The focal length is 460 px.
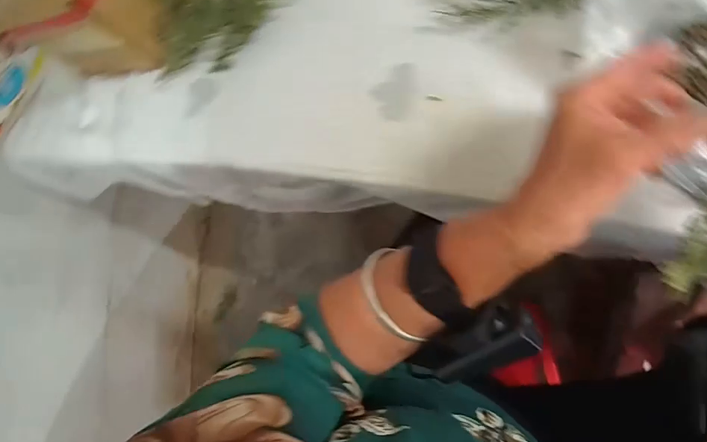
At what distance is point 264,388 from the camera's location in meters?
0.255

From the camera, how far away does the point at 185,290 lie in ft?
4.425

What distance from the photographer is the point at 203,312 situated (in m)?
1.368

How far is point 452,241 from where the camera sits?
25.8 centimetres

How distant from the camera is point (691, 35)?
10.96 inches

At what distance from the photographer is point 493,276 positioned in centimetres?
25.8

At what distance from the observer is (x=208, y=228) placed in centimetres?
137.3
